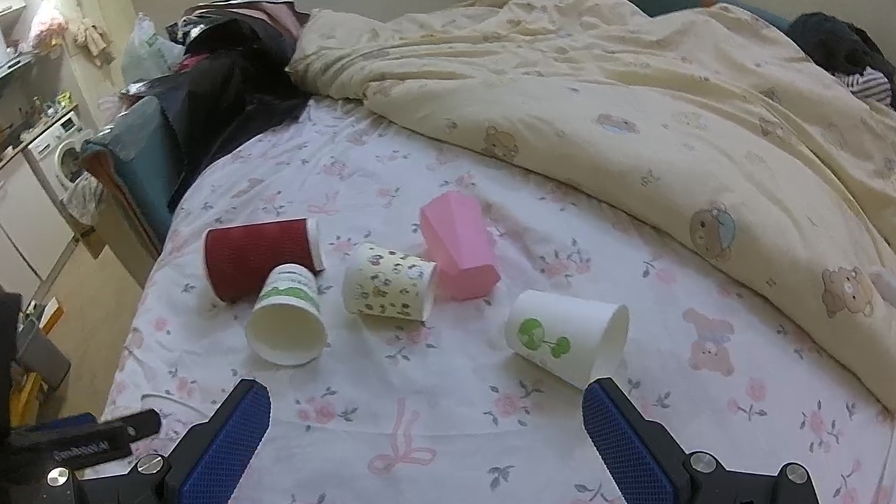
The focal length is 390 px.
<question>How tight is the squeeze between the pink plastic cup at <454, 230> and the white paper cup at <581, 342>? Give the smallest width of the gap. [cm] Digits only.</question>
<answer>5.2</answer>
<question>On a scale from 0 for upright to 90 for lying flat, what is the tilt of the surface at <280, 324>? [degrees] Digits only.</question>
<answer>14</answer>
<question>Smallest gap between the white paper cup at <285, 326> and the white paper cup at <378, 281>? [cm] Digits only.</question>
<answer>2.2</answer>
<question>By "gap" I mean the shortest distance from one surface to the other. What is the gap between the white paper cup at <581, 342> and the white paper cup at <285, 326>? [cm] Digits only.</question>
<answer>15.0</answer>
